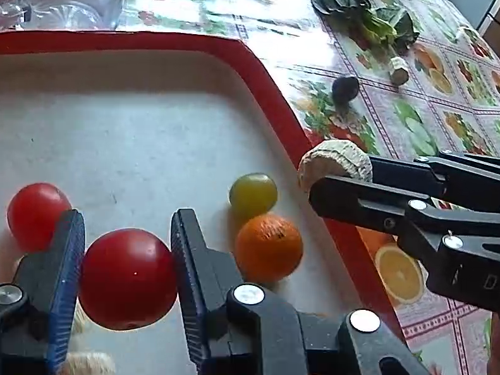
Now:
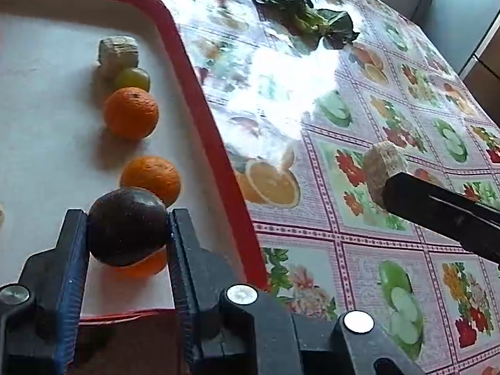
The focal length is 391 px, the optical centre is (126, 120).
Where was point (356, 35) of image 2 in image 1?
[416, 35]
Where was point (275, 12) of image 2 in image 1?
[341, 23]
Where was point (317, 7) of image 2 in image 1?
[375, 8]
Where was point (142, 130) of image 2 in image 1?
[285, 269]
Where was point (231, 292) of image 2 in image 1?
on the gripper
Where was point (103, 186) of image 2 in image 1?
hidden
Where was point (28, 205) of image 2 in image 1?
out of view
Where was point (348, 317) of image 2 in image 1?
on the gripper
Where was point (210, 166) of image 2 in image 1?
[357, 290]
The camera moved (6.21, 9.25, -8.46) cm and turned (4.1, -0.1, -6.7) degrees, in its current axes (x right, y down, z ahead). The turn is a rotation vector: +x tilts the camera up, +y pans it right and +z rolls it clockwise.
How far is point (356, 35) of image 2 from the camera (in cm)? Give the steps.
Match in image 1: (416, 35)
Lens distortion: too large to triangulate
Depth: about 51.6 cm
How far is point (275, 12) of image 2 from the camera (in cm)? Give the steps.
Match in image 1: (341, 23)
Lens distortion: too large to triangulate
Depth: about 50.1 cm
